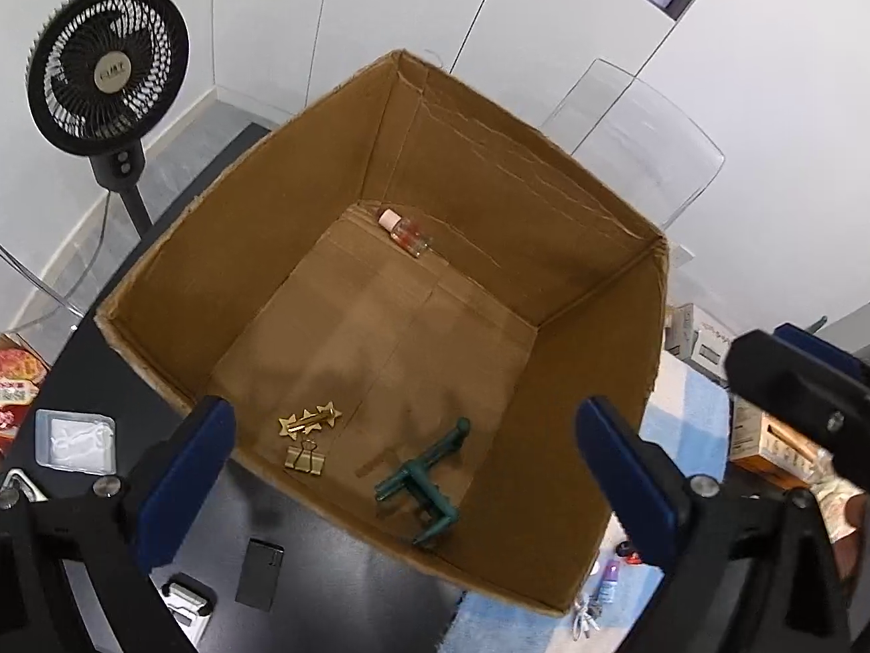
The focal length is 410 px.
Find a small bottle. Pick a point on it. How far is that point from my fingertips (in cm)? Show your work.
Where the fingertips would meet: pixel (404, 385), depth ≈ 13.1 cm
Small bottle: pixel (404, 234), depth ≈ 44.3 cm
Forward = object depth - fingertip depth = 44.3 - 13.1 = 31.2 cm
Right of the fingertips ≈ 0.0 cm
Down from the fingertips ≈ -8.3 cm
Straight-line distance = √(forward² + right² + down²) = √(31.2² + 0.0² + (-8.3)²) = 32.3 cm
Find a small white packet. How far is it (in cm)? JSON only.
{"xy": [75, 440], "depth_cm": 27.1}
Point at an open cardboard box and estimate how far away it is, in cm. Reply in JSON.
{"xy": [597, 232], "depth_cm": 32.1}
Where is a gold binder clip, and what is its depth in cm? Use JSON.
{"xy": [304, 457], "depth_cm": 31.8}
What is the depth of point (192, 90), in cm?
125.3
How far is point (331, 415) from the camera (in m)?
0.344
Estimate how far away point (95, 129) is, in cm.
37.7
